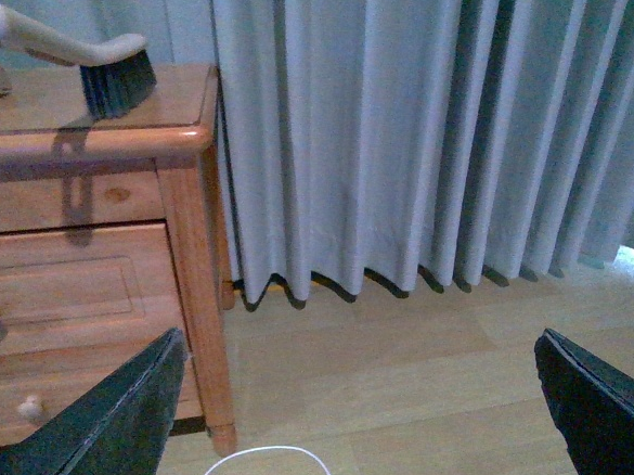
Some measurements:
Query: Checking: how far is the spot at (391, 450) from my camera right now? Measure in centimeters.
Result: 69.2 cm.
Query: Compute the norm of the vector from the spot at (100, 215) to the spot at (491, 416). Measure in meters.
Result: 0.706 m.
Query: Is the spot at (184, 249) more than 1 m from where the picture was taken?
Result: Nope.
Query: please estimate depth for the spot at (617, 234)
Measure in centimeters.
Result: 104.8 cm.
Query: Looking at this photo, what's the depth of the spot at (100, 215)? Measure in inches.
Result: 17.0 in.
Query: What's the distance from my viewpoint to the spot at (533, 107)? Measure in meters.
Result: 0.844 m.
